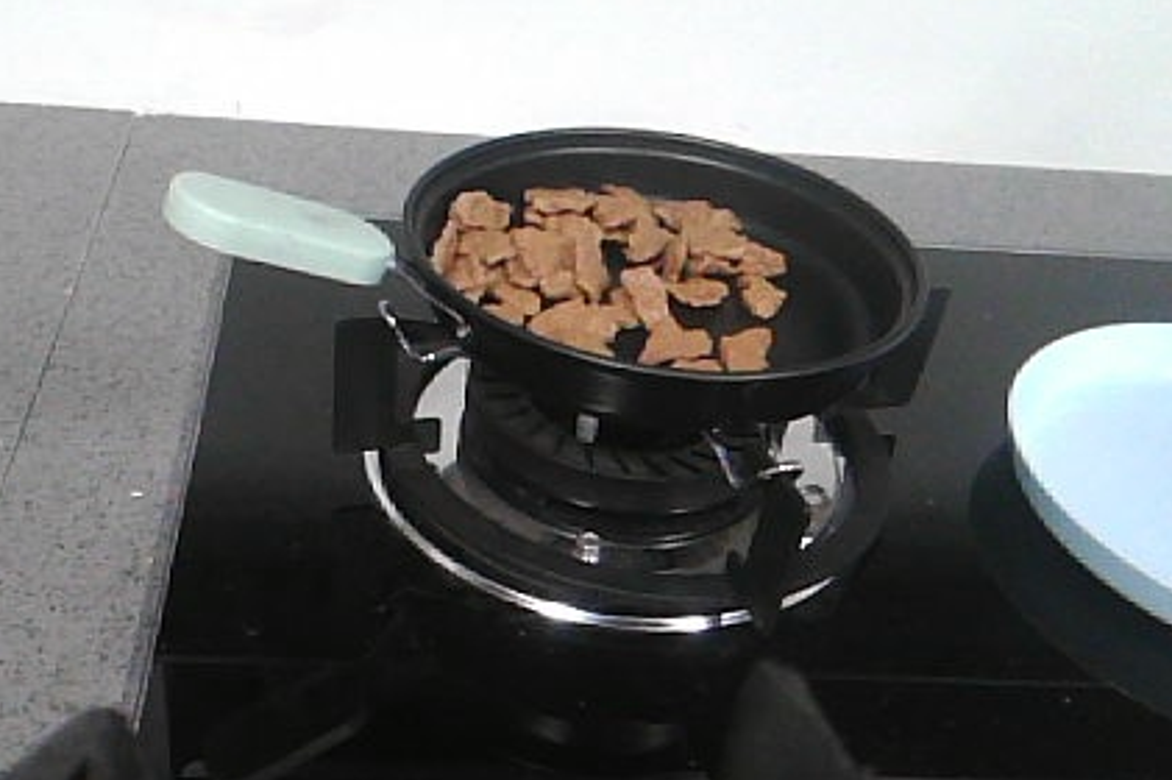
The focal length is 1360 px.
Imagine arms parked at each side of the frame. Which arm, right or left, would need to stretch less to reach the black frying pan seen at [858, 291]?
right

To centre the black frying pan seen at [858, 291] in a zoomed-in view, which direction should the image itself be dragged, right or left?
left

